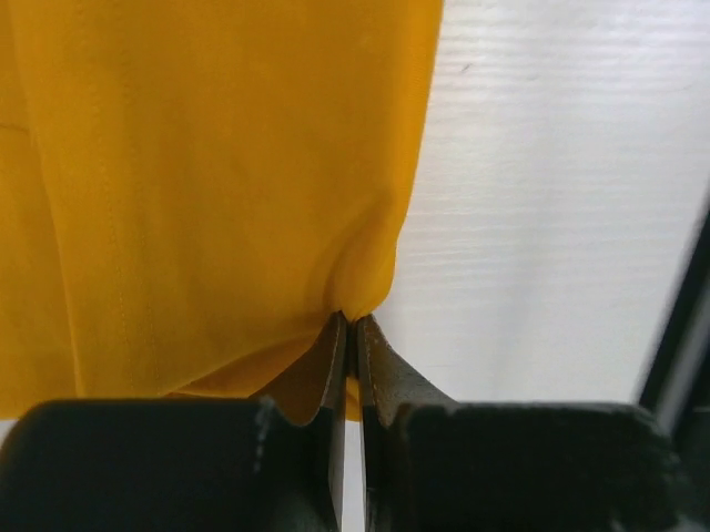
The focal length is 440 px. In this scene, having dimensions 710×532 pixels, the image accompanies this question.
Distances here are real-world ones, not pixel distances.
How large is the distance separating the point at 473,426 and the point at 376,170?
10.6cm

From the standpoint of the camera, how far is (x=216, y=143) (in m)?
0.123

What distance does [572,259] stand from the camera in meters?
0.169

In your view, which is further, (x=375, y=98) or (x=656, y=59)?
(x=656, y=59)

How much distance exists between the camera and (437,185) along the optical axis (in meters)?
0.148

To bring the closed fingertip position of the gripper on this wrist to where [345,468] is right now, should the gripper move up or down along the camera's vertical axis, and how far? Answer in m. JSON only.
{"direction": "down", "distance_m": 0.066}

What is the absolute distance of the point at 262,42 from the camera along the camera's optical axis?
11.4cm

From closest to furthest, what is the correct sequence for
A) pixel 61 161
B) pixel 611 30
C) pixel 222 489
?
pixel 222 489 → pixel 61 161 → pixel 611 30

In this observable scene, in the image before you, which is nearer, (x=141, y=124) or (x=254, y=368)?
(x=141, y=124)

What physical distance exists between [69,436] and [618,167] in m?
0.180

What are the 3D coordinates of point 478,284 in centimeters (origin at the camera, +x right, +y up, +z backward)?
(4.6, -0.4, -16.5)

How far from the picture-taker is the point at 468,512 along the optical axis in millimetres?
28

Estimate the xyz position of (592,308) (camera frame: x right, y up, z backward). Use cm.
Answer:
(9.8, -1.5, -18.1)

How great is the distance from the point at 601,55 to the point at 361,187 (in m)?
0.093

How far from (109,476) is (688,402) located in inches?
10.28

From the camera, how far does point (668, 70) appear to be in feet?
0.488

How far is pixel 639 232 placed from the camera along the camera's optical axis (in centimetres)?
17.1

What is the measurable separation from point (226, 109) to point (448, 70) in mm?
68

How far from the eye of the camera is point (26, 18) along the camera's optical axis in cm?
10.7

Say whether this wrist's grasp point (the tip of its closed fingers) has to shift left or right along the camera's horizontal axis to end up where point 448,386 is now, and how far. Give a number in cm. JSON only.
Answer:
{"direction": "right", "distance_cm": 3.9}

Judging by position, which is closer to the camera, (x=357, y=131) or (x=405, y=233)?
(x=357, y=131)

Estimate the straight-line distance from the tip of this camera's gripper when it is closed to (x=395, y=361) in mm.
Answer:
51

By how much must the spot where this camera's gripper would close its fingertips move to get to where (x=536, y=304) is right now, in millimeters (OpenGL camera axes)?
(73, 5, -24)

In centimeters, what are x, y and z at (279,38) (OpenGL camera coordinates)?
(-2.1, 6.2, -11.4)

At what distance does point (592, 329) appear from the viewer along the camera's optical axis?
185mm

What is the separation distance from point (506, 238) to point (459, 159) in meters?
0.036

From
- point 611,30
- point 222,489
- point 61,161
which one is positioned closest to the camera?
point 222,489
